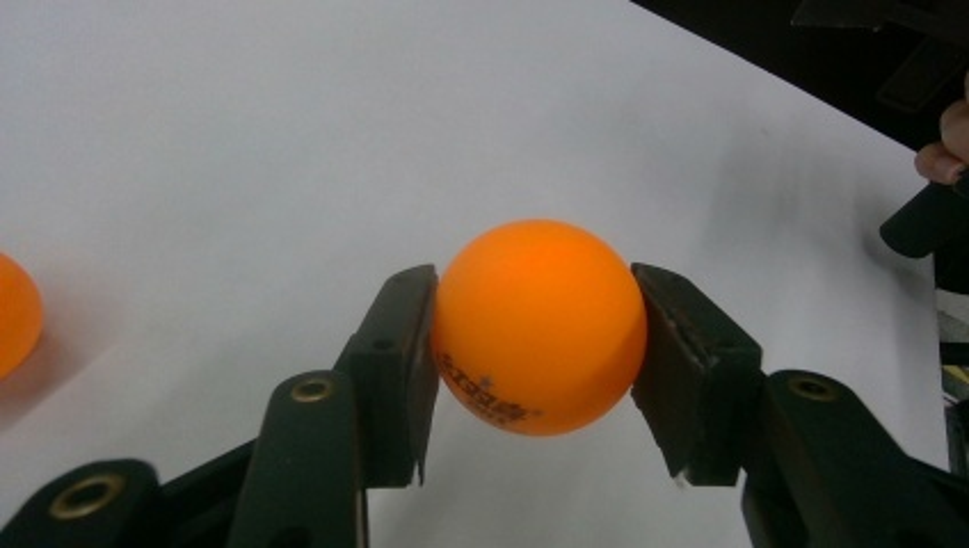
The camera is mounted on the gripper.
gripper opening for the orange ball at pixel (540,311): 3 cm.
the orange ball at pixel (540,311) distance from viewpoint: 7 cm.
